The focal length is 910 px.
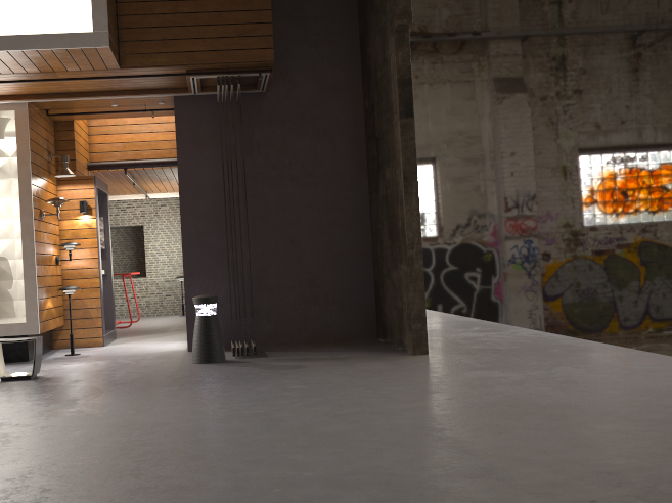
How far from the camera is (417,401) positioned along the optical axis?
6.06m

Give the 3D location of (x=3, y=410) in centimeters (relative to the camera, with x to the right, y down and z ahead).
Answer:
(-246, 118, 656)

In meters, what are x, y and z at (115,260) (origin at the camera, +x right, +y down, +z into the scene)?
(-5.09, 0.20, 20.60)

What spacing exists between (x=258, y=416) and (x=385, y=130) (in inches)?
185

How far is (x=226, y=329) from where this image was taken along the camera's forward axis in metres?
10.7

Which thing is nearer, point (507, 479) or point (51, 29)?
point (507, 479)

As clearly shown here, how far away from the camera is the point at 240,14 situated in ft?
30.7

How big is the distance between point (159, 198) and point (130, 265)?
1870 millimetres

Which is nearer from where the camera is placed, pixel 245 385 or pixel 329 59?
pixel 245 385

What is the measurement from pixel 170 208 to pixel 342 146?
9.75m

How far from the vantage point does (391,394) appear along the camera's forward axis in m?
6.44

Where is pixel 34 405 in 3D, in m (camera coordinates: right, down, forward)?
(-2.29, 1.17, 6.75)

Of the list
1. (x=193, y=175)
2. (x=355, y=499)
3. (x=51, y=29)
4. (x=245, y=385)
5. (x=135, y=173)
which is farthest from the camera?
(x=135, y=173)

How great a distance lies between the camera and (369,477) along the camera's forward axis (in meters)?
3.98

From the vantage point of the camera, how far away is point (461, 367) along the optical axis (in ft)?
25.5

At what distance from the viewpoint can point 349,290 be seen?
10.9 metres

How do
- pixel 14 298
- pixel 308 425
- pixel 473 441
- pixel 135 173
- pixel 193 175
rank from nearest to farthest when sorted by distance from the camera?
pixel 473 441
pixel 308 425
pixel 193 175
pixel 14 298
pixel 135 173

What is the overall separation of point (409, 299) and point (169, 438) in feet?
13.7

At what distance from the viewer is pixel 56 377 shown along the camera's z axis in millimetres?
8555

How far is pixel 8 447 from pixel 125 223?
15.0 metres

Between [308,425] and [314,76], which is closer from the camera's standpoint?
[308,425]

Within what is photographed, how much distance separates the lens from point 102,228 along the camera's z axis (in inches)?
522

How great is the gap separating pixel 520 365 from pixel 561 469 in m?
3.76
